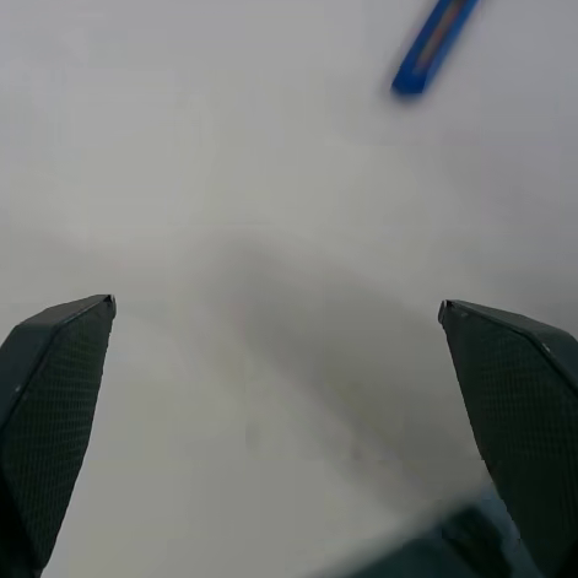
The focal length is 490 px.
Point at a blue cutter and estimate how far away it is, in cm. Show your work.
Pixel: (438, 42)
Edge pixels: (420, 31), (449, 48)
Size in pixels = √((449 - 420)² + (48 - 31)²) = 34 px
Actual size ≈ 1.4 cm
Distance from the camera = focal length × actual size / size in pixels = 490 × 1.4 / 34 = 20.2 cm
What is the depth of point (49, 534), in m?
0.070
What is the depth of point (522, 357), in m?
0.073
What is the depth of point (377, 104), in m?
0.195
